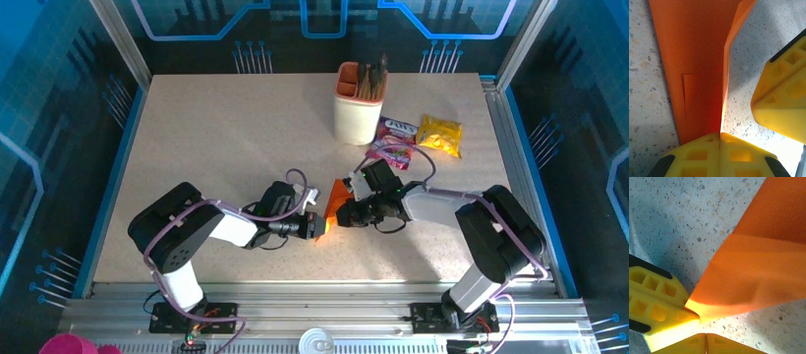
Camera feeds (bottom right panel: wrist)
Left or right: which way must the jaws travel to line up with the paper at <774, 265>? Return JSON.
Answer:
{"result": "right"}
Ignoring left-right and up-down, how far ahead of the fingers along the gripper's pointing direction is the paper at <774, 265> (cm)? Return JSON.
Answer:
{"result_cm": 1.4}
